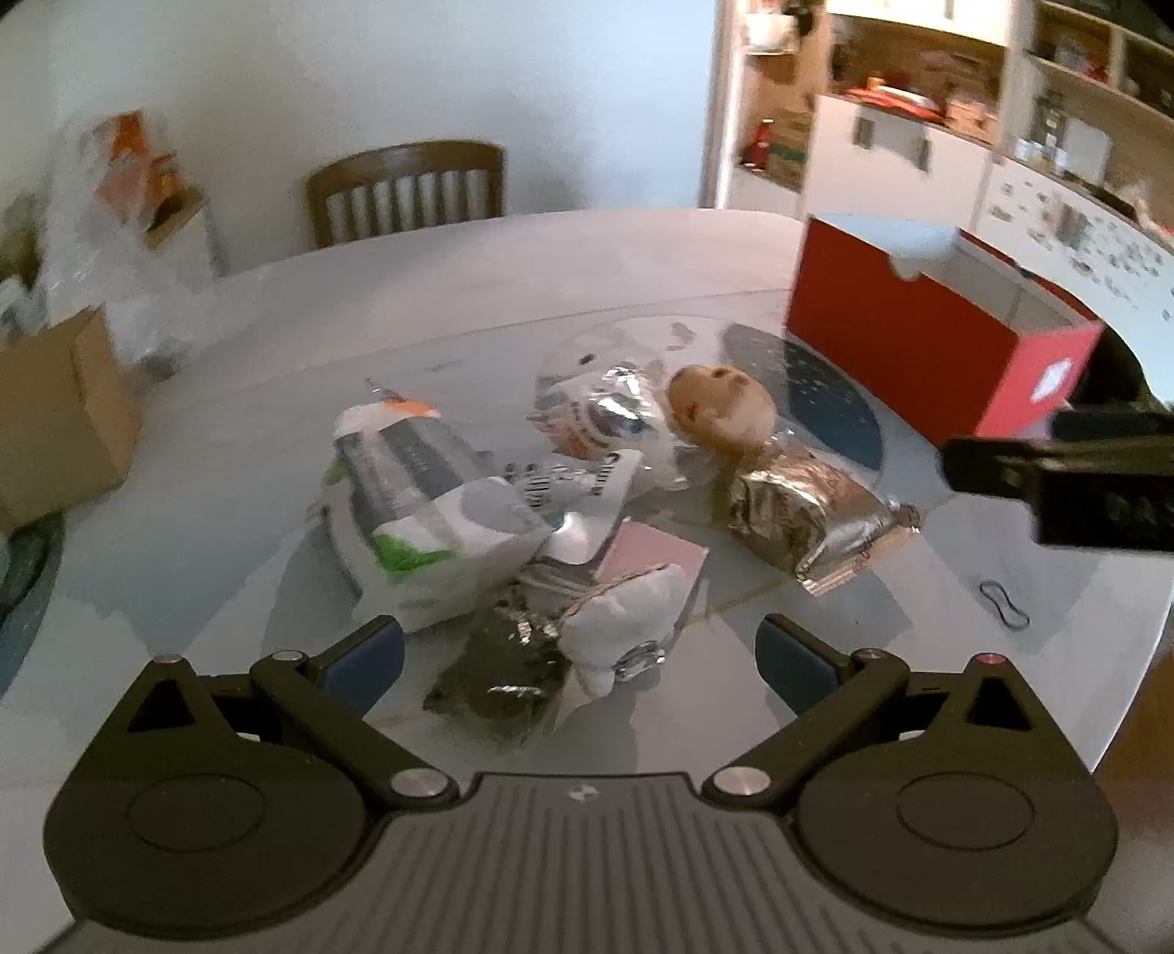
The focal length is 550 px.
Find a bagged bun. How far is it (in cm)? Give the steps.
Pixel: (723, 412)
Opposite edges: (698, 446), (742, 373)
Size in pixels = sqrt((742 - 698)^2 + (446 - 373)^2) = 85 px
True size ≈ 4.7 cm
Distance = focal length * true size / size in pixels = 550 * 4.7 / 85 = 30.4 cm
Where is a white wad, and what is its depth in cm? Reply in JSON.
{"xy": [624, 618], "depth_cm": 18.0}
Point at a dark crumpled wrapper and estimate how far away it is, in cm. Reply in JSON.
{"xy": [500, 676], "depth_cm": 19.8}
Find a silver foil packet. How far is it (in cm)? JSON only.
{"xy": [814, 520], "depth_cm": 23.2}
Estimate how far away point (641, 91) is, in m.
1.118
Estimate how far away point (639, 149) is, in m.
1.235
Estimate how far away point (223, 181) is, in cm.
88.0
